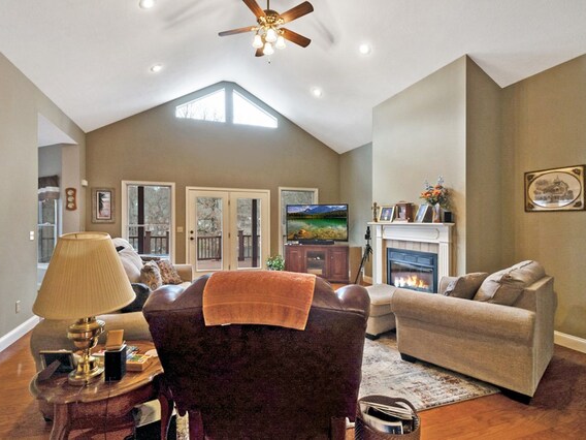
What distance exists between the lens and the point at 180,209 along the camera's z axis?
6591 millimetres

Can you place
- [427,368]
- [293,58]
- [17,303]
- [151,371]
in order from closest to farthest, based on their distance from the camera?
[151,371] < [427,368] < [17,303] < [293,58]

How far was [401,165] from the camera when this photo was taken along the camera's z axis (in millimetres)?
4988

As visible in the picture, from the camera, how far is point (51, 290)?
1240 mm

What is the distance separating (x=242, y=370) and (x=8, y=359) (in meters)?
3.11

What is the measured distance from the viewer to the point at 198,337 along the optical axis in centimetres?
115

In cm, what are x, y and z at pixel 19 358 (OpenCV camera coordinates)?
(-260, 132, 295)

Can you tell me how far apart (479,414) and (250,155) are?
606cm

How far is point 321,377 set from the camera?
3.96 feet

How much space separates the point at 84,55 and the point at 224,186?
3612 millimetres

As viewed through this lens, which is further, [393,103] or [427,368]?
[393,103]

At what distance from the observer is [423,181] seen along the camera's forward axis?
457 cm

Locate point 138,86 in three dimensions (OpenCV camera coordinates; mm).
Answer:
(-2498, -2161, 5088)

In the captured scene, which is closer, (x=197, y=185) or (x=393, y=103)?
(x=393, y=103)

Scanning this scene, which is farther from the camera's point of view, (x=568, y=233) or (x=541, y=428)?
(x=568, y=233)

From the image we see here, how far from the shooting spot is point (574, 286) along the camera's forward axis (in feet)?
11.5

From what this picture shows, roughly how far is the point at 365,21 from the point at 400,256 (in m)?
3.21

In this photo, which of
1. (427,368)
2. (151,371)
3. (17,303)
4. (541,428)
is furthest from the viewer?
(17,303)

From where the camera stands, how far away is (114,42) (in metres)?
3.69

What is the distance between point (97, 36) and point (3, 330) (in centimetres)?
326

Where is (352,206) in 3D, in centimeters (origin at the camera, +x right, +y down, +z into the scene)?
(136, -32, 745)

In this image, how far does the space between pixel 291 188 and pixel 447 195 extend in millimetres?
3918

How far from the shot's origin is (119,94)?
16.6ft
